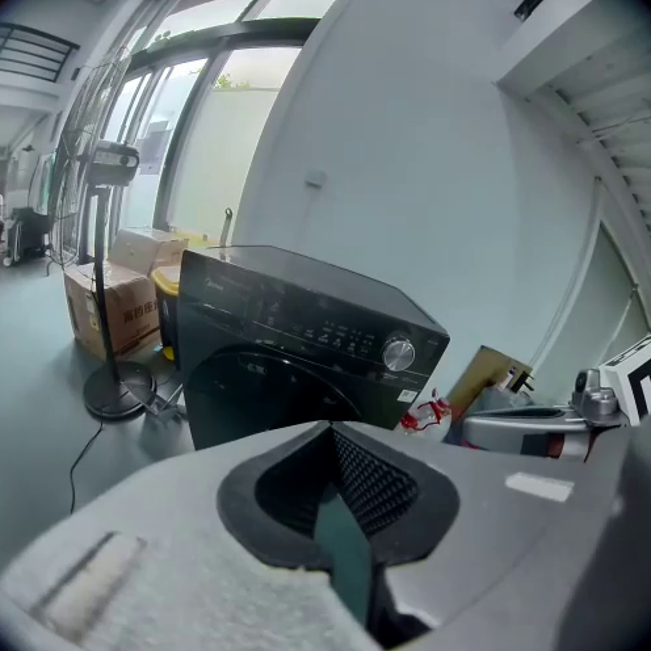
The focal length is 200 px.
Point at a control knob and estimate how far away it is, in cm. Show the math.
Pixel: (399, 352)
Edges: (384, 364), (411, 344)
Span in the image = √((411 − 384)² + (364 − 344)²) = 34 px
Actual span ≈ 6.0 cm
Depth = focal length × actual span ÷ span in the image = 200 × 6.0 ÷ 34 = 35.3 cm
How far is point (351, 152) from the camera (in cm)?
79.4
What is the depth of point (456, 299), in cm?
100.3
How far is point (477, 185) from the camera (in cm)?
76.1
